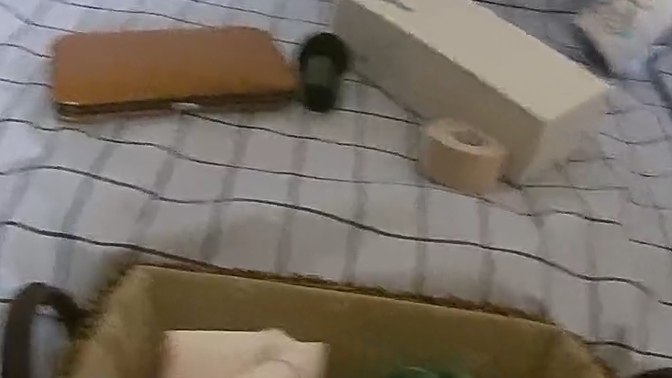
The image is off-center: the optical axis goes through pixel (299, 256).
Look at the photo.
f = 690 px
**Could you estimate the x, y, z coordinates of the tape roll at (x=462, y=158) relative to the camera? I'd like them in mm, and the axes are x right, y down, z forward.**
(91, -44, 372)

